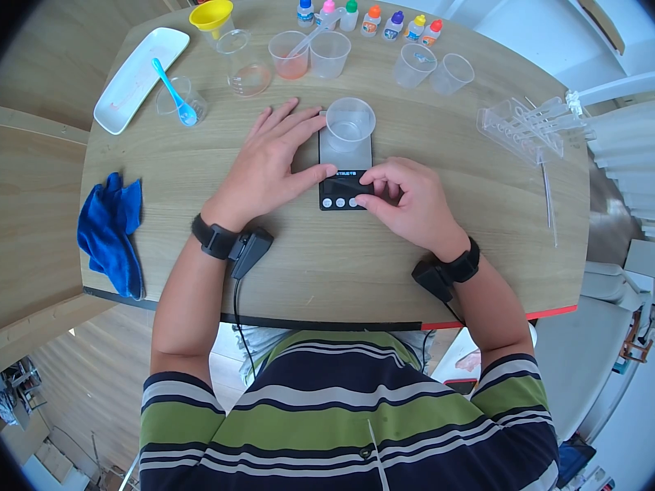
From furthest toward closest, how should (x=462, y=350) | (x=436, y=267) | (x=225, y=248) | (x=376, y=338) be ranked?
1. (x=462, y=350)
2. (x=376, y=338)
3. (x=436, y=267)
4. (x=225, y=248)

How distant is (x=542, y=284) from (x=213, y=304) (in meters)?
0.585

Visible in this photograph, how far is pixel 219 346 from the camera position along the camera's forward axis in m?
1.089

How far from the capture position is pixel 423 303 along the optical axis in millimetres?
359

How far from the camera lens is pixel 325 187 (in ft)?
1.047

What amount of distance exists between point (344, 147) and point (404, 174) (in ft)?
0.295

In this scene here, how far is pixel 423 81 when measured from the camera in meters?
0.317

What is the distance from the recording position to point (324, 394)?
10.62 inches

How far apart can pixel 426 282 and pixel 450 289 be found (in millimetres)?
55

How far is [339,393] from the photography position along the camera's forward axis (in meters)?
0.274

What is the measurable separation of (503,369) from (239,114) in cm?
52.7

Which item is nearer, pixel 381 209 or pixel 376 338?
pixel 381 209

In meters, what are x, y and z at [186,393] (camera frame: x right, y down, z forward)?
(-0.169, 0.173, 0.225)

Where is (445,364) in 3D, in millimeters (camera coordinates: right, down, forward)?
(378, 384, 683)

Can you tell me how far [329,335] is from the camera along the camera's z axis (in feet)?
1.325

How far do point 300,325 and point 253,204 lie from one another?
0.619 ft

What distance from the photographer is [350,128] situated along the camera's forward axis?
30.2 centimetres

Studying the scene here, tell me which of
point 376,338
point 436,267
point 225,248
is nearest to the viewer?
point 225,248

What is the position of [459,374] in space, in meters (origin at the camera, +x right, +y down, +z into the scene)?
(0.449, 0.443, 0.690)

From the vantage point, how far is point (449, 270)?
1.012 ft

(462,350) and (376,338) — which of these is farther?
(462,350)

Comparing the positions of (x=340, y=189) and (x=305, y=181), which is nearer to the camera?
(x=305, y=181)

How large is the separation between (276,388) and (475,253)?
0.312 metres
